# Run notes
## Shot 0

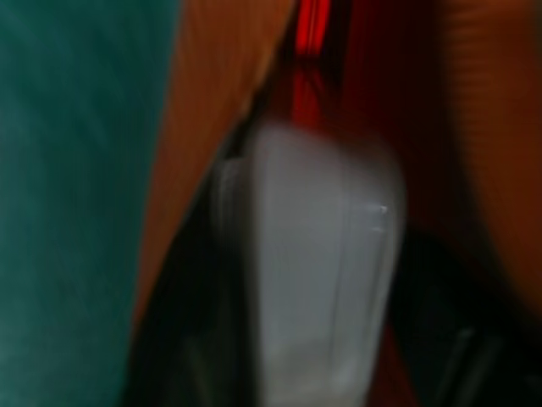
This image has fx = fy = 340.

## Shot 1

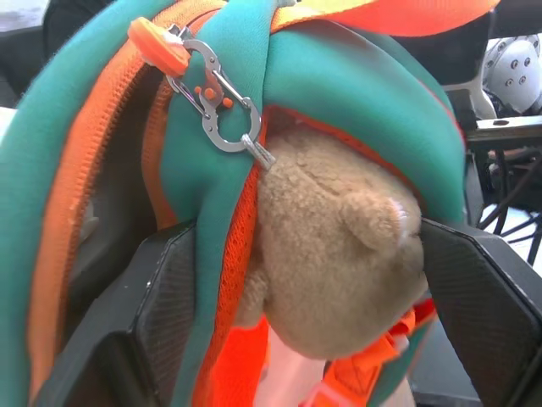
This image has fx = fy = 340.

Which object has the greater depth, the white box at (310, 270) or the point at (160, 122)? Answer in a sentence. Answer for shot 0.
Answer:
From the camera's viewpoint, the farther of the white box at (310, 270) and the point at (160, 122) is the point at (160, 122).
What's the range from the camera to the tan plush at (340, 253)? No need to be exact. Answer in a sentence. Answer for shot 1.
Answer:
The distance from the camera to the tan plush at (340, 253) comes out to 3 in.
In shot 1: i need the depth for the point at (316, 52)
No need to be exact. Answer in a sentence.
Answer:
Looking through the camera, the point at (316, 52) is about 3 in away.
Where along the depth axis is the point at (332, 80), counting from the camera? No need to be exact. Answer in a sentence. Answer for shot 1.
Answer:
In camera coordinates, the point at (332, 80) has a depth of 3 in.
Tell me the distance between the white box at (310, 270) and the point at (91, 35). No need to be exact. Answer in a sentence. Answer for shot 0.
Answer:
The direct distance between the white box at (310, 270) and the point at (91, 35) works out to 3 in.
